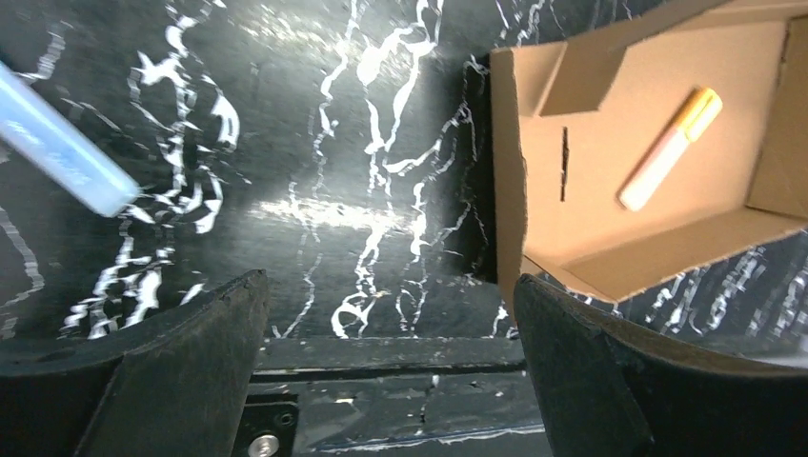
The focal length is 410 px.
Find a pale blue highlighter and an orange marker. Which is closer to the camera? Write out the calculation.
Pale blue highlighter: pixel (37, 132), depth ≈ 18.4 cm
Orange marker: pixel (696, 114), depth ≈ 34.1 cm
Compare the depths: 18.4 < 34.1
Closer to the camera: pale blue highlighter
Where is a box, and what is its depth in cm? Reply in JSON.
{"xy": [590, 92], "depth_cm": 24.9}
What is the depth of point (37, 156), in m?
0.19
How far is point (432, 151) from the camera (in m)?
0.28
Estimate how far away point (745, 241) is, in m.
0.36
